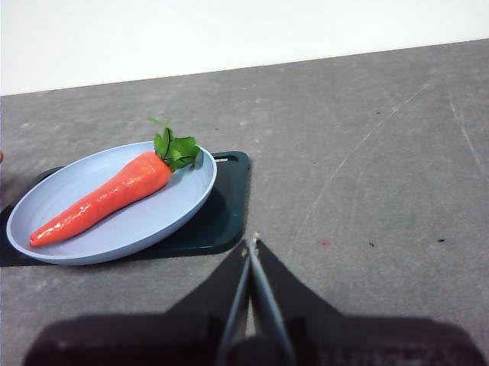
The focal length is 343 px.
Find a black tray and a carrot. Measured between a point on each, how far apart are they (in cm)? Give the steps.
Black tray: pixel (230, 206), depth ≈ 33.1 cm
Carrot: pixel (103, 200), depth ≈ 32.2 cm
Difference in the image plane ≈ 11.8 cm
Depth difference = 33.1 - 32.2 = 0.9 cm
Straight-line distance = √(difference in the image plane² + depth difference²) = √(11.8² + 0.9²) = 11.8 cm
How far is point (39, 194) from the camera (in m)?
0.36
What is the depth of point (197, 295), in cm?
8.7
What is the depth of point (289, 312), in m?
0.08
